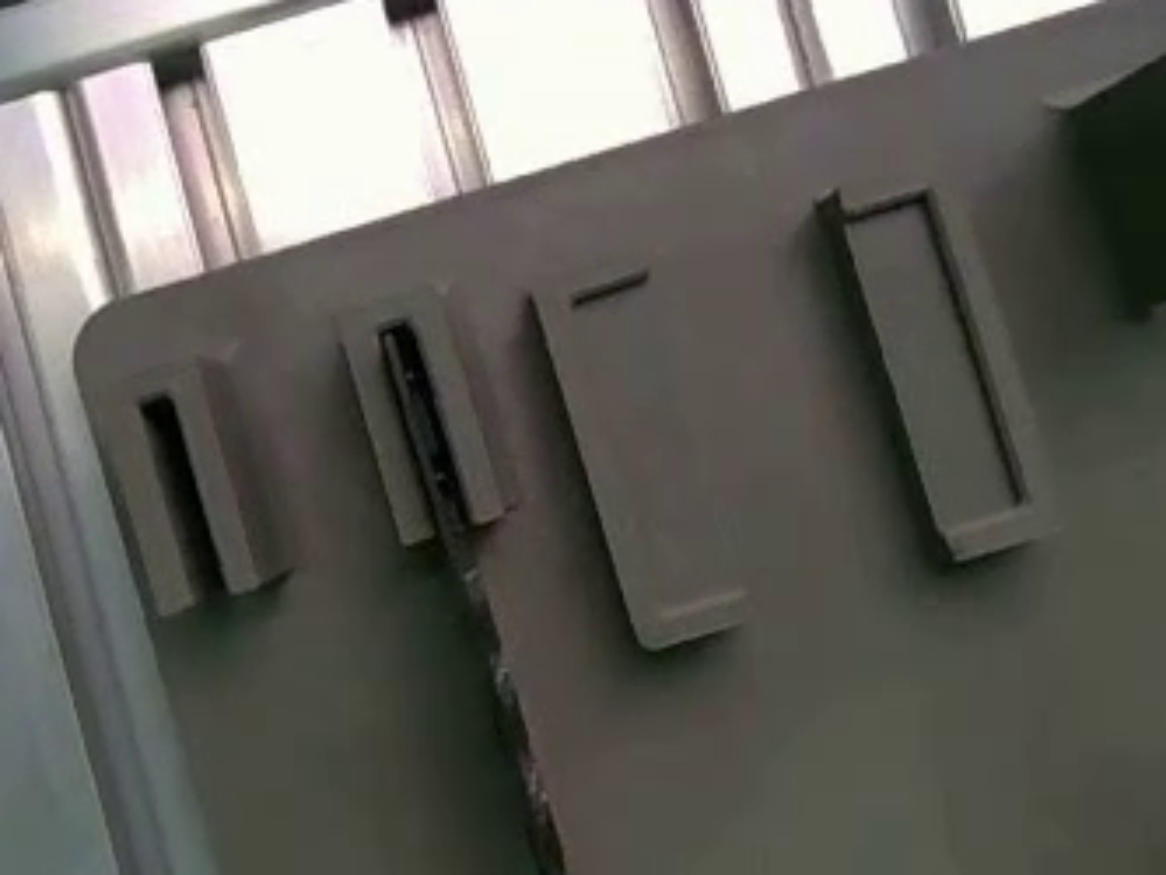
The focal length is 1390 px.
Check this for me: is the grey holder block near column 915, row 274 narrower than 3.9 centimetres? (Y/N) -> Y
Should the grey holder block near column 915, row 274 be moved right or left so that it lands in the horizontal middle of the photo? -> left
